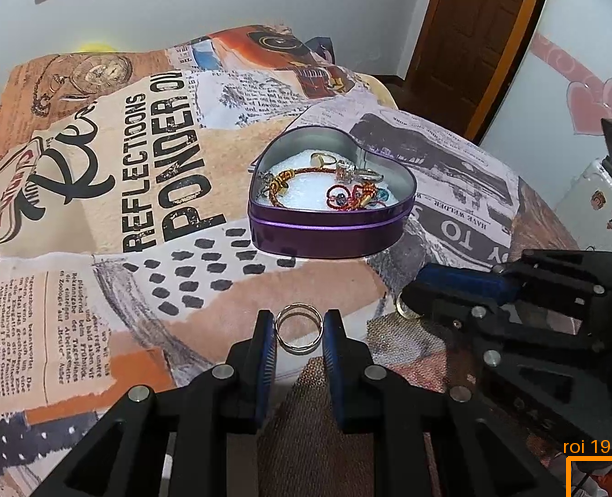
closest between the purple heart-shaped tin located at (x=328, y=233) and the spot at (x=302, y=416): the spot at (x=302, y=416)
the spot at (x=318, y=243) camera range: 15cm
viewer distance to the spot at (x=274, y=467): 8cm
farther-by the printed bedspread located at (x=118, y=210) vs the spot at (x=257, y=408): 10cm
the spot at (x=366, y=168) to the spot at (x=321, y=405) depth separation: 8cm
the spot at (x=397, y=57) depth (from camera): 172cm
